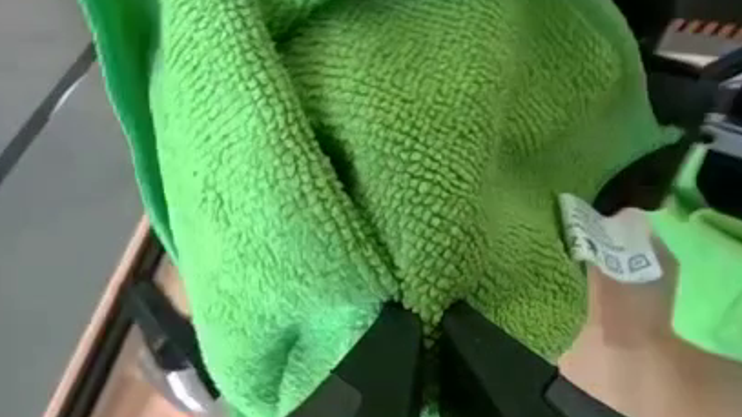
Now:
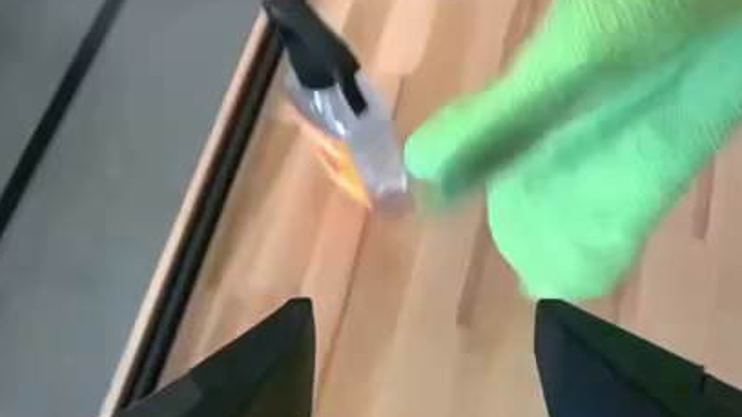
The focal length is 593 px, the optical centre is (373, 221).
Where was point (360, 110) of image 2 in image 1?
[213, 392]
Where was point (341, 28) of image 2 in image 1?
hidden
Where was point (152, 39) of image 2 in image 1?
[1, 256]
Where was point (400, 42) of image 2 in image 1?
hidden
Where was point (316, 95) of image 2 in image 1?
[168, 373]
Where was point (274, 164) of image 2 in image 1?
out of view
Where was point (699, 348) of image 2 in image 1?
out of view
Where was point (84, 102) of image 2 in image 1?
out of view
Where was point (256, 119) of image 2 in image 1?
[105, 375]
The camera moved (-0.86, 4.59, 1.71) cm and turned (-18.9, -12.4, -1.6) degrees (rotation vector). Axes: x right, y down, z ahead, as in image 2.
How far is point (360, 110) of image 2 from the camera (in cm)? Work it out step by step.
Match in image 1: (213, 392)
Lens distortion: small
Without the rotation = (213, 392) rotated by (18.9, 12.4, 1.6) degrees = (348, 186)
Parallax in y = 186 - 110 = 76 px
Pixels from centre = 186 - 221 = -35 px
Depth = (focal length × move down - pixels from centre × move ahead) / parallax = (593 × 4.59 - (-35) × 1.71) / 76 = (2721.87 - (-59.85)) / 76 = 2781.72 / 76 = 36.6 cm
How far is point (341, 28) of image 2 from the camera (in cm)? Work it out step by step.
Match in image 1: hidden, so can't triangulate
Depth by eye ≈ 59.6 cm
